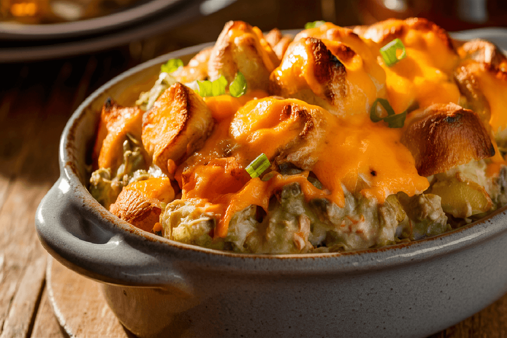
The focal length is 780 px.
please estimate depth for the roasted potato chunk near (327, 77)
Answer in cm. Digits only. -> 35.9
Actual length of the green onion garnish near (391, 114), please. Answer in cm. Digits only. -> 1.7
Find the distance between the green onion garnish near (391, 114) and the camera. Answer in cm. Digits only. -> 36.7
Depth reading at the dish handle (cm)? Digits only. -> 34.6
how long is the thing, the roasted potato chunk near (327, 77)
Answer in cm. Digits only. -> 5.0
